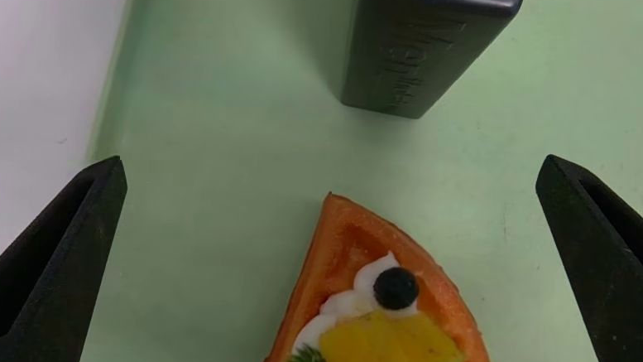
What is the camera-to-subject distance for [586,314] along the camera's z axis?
100 mm

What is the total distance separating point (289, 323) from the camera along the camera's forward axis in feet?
0.57

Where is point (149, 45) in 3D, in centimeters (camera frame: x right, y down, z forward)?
(-6.9, -5.4, 21.3)

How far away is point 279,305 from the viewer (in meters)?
0.20

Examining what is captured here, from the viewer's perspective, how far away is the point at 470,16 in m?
0.12

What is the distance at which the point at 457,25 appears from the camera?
0.395 feet

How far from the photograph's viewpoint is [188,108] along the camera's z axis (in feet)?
0.69

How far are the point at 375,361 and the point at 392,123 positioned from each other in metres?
0.10

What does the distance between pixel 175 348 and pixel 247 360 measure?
0.03 m

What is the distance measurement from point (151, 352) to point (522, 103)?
0.17m

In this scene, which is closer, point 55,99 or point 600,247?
point 600,247

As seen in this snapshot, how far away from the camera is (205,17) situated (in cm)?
21.5

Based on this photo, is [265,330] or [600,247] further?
[265,330]

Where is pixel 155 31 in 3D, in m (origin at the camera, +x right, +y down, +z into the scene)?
(-0.067, -0.060, 0.214)

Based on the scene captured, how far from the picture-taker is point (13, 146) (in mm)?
210

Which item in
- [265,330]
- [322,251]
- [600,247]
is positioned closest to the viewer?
[600,247]

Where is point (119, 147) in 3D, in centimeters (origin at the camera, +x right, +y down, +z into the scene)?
(-8.0, -1.3, 20.8)

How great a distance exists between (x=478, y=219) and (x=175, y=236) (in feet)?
0.38

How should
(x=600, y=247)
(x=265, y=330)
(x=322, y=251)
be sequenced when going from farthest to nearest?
1. (x=265, y=330)
2. (x=322, y=251)
3. (x=600, y=247)

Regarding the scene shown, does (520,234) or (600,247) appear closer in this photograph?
(600,247)

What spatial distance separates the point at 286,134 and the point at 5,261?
0.14 m

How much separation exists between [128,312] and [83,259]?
0.393 ft

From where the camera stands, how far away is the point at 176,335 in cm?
20.1
